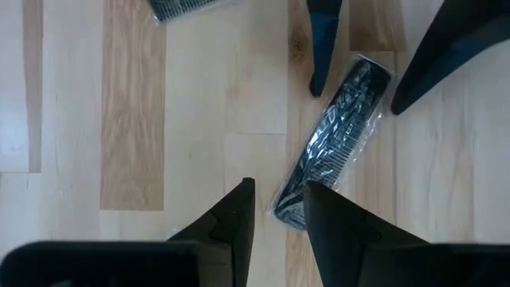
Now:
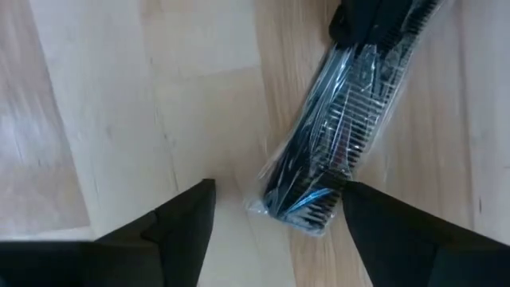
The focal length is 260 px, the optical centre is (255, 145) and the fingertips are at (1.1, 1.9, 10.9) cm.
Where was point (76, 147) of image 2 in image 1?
[168, 161]
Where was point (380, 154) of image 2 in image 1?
[346, 188]
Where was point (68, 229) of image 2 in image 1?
[149, 211]
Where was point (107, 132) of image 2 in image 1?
[189, 155]
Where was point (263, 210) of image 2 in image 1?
[273, 216]
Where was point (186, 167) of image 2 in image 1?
[231, 180]
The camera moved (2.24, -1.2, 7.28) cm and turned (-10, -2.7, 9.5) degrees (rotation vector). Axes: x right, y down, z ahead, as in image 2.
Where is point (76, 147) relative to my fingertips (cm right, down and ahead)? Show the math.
In image 1: (168, 161)
Lens distortion: small
Without the rotation = (168, 161) rotated by (10, 2.7, -9.5) degrees = (181, 129)
Disparity in x = 181 - 76 = 105 px
Pixels from centre = 181 - 255 = -74 px
Depth = (focal length × move right - pixels from centre × move ahead) / disparity = (260 × 2.24 - (-74) × 7.28) / 105 = (582.4 - (-538.72)) / 105 = 1121.12 / 105 = 10.7 cm
Right of the camera = (x - centre x) × depth / focal length = (76 - 255) × 10.7 / 260 = -7.4 cm
Down from the camera = (y - centre y) × depth / focal length = (147 - 145) × 10.7 / 260 = 0.1 cm
Offset = (right, down, depth) - fingertips = (-7.4, 0.1, 10.7) - (1.1, 1.9, 10.9) = (-8.5, -1.8, -0.2) cm
Between the fingers? no
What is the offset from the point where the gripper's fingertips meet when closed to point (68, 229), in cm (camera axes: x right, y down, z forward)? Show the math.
In image 1: (149, 211)
Lens distortion: small
Without the rotation = (149, 211) rotated by (10, 2.7, -9.5) degrees = (174, 178)
Disparity in x = 174 - 68 = 106 px
Pixels from centre = 174 - 255 = -81 px
Depth = (focal length × move right - pixels from centre × move ahead) / disparity = (260 × 2.24 - (-81) × 7.28) / 106 = (582.4 - (-589.68)) / 106 = 1172.08 / 106 = 11.1 cm
Right of the camera = (x - centre x) × depth / focal length = (68 - 255) × 11.1 / 260 = -8.0 cm
Down from the camera = (y - centre y) × depth / focal length = (229 - 145) × 11.1 / 260 = 3.6 cm
Offset = (right, down, depth) - fingertips = (-8.0, 3.6, 11.1) - (1.1, 1.9, 10.9) = (-9.1, 1.7, 0.2) cm
Between the fingers? no
